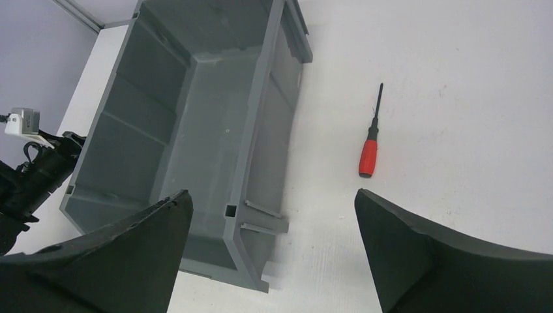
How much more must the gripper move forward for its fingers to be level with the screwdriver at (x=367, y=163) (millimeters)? around 179 millimeters
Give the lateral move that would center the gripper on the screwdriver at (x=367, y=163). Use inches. right: 5.3 inches
